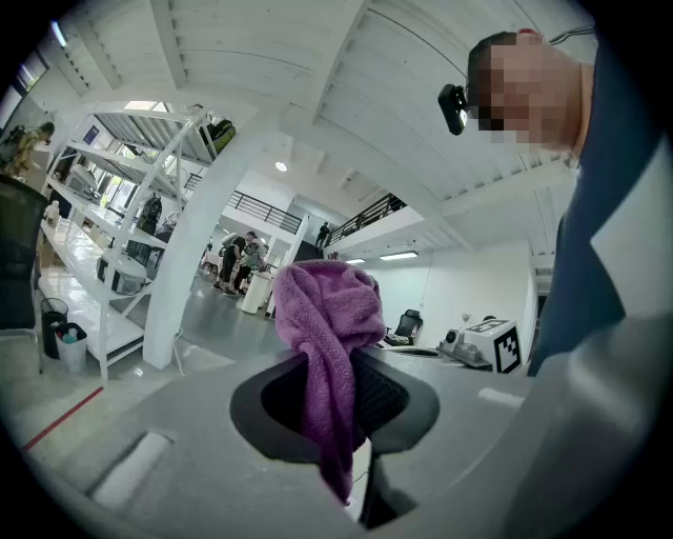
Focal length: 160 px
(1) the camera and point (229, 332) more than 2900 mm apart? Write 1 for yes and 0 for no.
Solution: 0
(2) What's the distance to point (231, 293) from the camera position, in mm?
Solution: Depth: 3450 mm.
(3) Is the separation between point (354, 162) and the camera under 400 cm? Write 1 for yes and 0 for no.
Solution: 1
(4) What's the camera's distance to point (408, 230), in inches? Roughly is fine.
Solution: Roughly 105 in from the viewpoint.
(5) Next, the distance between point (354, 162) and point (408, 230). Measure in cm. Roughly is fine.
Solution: About 162 cm, straight-line.
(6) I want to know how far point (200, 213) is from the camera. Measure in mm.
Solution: Somewhere near 990 mm.
